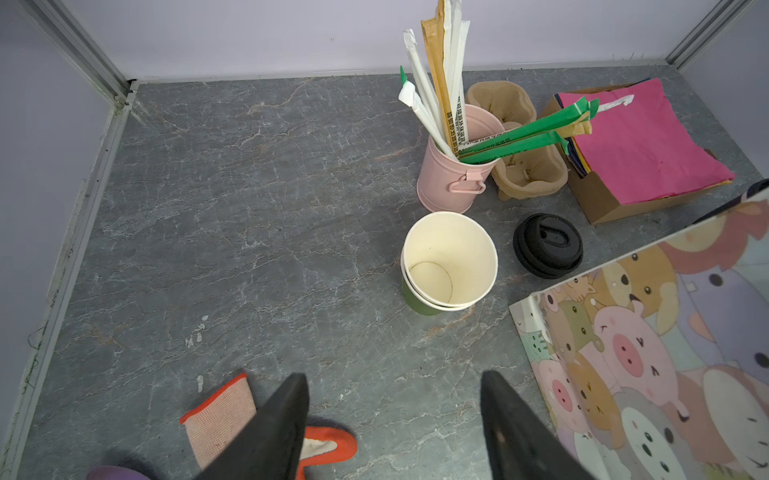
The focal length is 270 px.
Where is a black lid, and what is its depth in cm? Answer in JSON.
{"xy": [546, 241], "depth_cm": 36.9}
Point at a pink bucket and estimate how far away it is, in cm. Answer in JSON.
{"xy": [449, 184], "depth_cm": 34.4}
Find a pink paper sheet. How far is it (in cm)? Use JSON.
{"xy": [645, 155], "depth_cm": 42.2}
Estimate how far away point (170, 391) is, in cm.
30.2
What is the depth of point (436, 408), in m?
0.31
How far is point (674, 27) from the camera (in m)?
0.58
